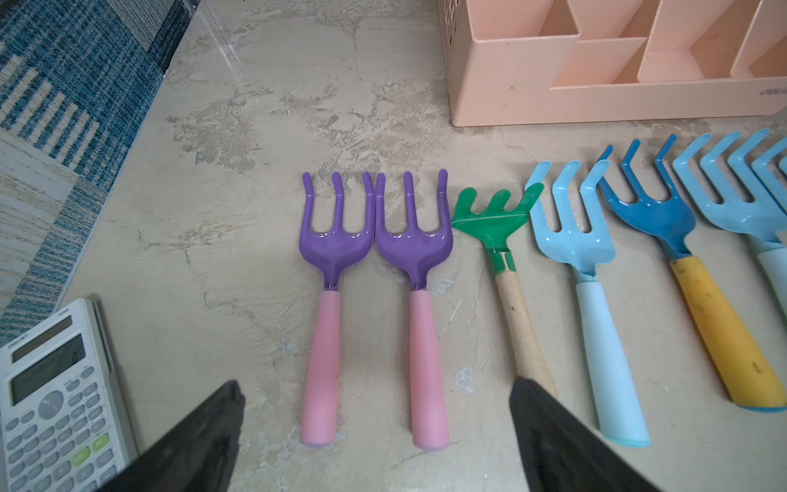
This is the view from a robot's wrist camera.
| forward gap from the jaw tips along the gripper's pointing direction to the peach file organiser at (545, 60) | 20.7 centimeters |
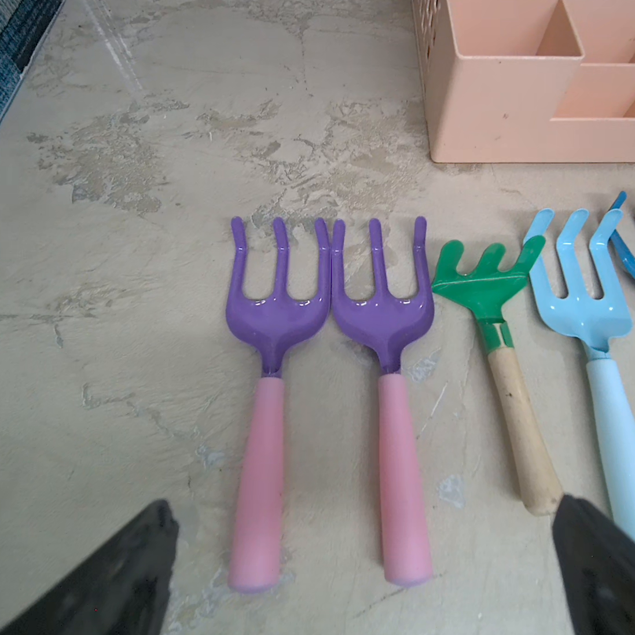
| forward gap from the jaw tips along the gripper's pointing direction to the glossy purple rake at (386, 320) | 17.0 centimeters |
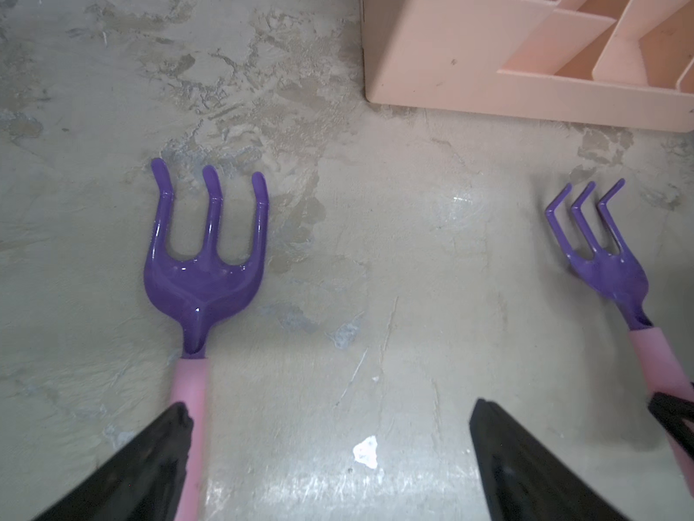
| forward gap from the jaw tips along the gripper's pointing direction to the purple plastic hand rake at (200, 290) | 8.9 centimeters |
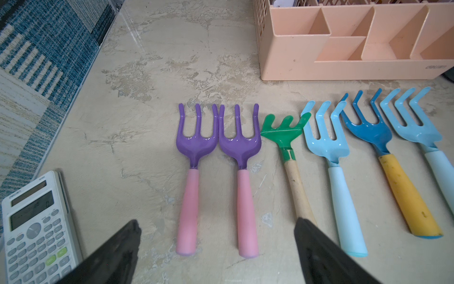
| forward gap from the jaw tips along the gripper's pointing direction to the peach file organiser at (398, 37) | 27.0 centimeters |
